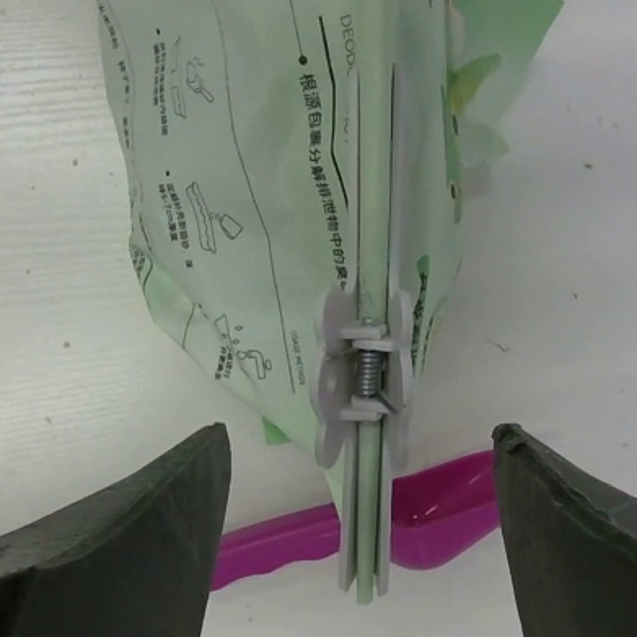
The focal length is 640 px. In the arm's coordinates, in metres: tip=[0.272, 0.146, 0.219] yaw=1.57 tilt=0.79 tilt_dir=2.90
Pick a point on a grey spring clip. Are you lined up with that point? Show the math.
Grey spring clip: at (365, 382)
Spot straight below the gripper: (349, 428)
Error right in the image: about 0.003 m
Error up in the image: about 0.013 m
Image right, in the arm's axes = (cos(yaw), sin(yaw)) = (cos(1.57), sin(1.57)) = (0.001, 1.000)
Image up, in the arm's axes = (-sin(yaw), cos(yaw)) = (-1.000, 0.001)
Move = error right * image right + error up * image up = 0.003 * (0.001, 1.000) + 0.013 * (-1.000, 0.001) = (-0.013, 0.003) m
Target = tip + move = (0.272, 0.146) + (-0.013, 0.003) = (0.259, 0.149) m
Length of the move = sqrt((-0.013)^2 + 0.003^2) = 0.013 m
Lined up (within 0.02 m)? 0.013 < 0.02, so yes
